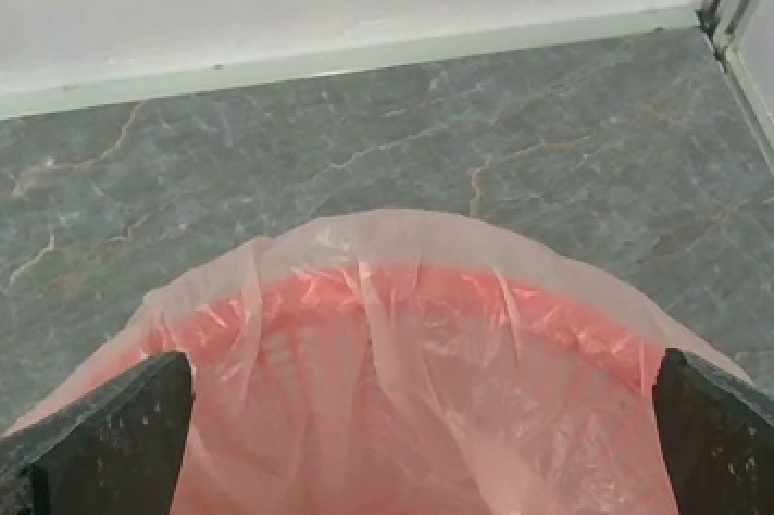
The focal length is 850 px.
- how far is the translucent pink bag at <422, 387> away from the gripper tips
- Approx. 136 mm.
